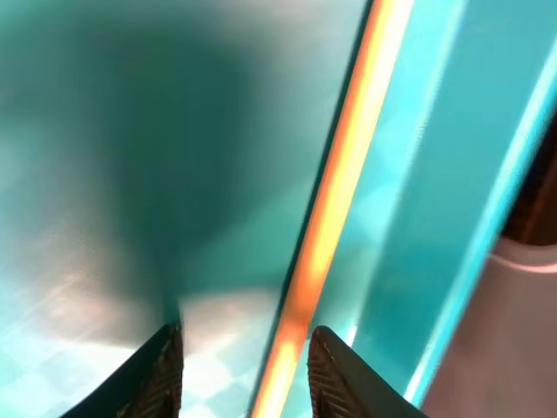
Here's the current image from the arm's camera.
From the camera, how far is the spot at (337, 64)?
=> approx. 80 mm
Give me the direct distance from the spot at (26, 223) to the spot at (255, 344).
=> approx. 64 mm
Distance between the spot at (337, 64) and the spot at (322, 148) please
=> approx. 18 mm
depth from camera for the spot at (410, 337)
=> approx. 98 mm
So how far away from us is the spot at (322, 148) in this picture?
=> approx. 86 mm
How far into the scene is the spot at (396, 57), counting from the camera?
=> approx. 82 mm
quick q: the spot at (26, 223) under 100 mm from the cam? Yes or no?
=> yes
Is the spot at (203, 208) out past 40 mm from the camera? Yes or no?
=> yes
